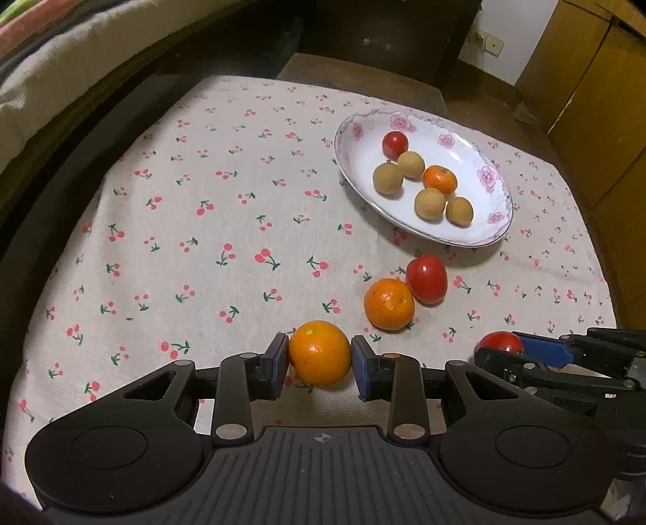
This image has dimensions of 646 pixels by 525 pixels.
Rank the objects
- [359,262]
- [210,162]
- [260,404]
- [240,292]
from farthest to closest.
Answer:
[210,162], [359,262], [240,292], [260,404]

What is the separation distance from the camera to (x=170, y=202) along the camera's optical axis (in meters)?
0.224

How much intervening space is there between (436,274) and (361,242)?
66 mm

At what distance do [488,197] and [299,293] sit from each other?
222 mm

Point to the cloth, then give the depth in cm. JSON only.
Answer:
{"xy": [201, 225], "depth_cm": 22.0}

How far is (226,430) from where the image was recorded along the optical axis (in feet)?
0.203

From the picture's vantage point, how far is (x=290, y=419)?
0.168 m

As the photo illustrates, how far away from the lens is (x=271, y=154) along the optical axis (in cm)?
27.5

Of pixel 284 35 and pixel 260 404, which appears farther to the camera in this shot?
pixel 284 35

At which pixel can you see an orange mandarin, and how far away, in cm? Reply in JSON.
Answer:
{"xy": [319, 352], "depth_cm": 14.0}

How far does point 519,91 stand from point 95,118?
1.607m

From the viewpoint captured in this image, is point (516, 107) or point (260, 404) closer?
point (260, 404)

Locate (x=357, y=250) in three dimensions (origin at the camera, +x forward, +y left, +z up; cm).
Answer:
(23.5, -2.7, 1.8)

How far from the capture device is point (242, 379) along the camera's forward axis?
88mm

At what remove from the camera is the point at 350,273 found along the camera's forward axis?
225 millimetres

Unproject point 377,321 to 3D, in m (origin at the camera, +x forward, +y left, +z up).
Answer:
(0.195, -0.037, -0.032)

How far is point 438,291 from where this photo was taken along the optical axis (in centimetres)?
21.0

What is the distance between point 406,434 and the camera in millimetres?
60

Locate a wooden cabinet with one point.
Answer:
[597, 101]

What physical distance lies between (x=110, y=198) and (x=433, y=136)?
1.108 ft
